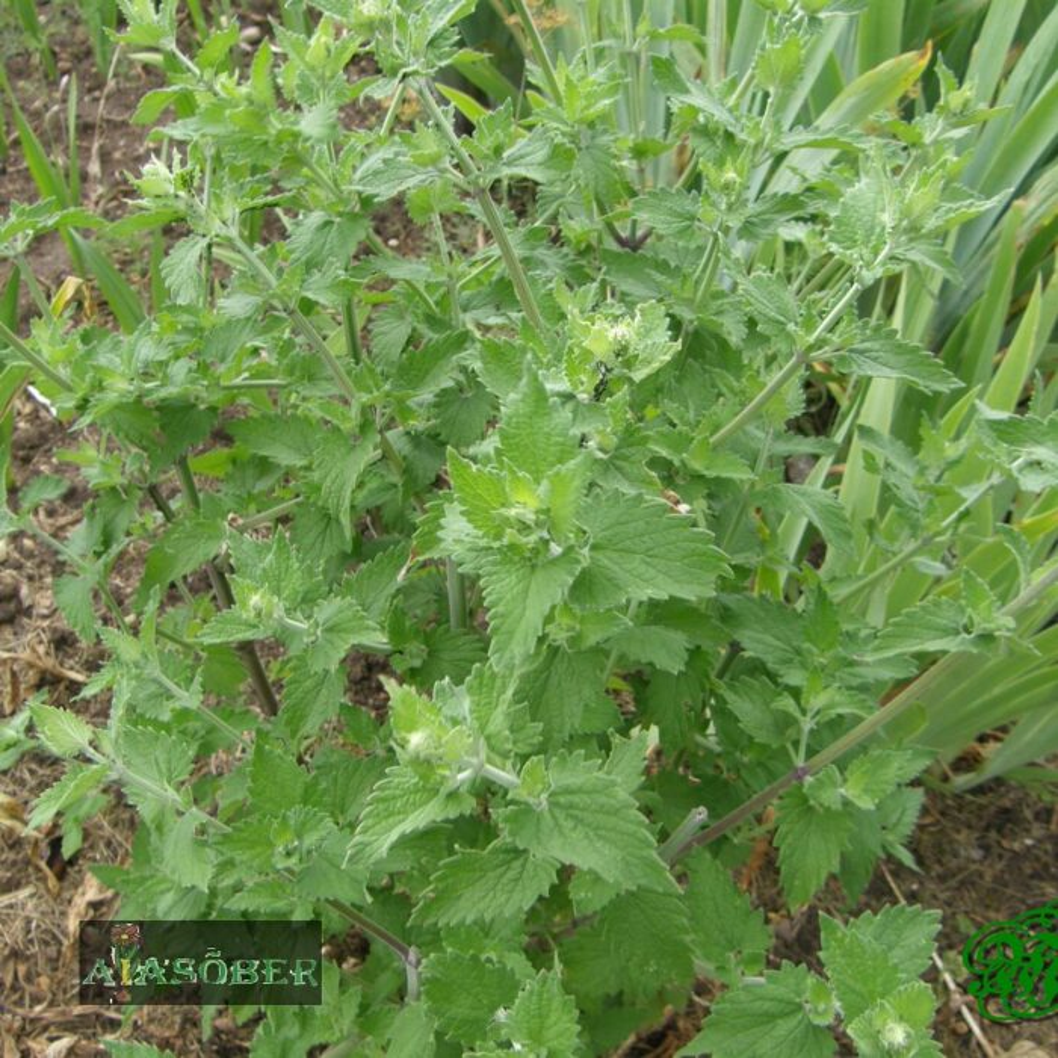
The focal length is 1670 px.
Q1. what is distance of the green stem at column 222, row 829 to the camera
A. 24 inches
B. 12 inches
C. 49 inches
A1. A. 24 inches

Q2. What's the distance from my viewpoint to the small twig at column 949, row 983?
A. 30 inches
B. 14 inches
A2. A. 30 inches

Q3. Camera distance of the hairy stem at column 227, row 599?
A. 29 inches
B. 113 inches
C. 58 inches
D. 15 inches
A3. A. 29 inches

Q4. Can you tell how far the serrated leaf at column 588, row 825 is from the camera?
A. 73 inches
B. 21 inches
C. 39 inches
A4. B. 21 inches

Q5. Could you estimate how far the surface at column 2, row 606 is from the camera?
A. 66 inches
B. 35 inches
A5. B. 35 inches

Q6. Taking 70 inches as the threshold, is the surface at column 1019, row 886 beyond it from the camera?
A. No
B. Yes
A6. A. No

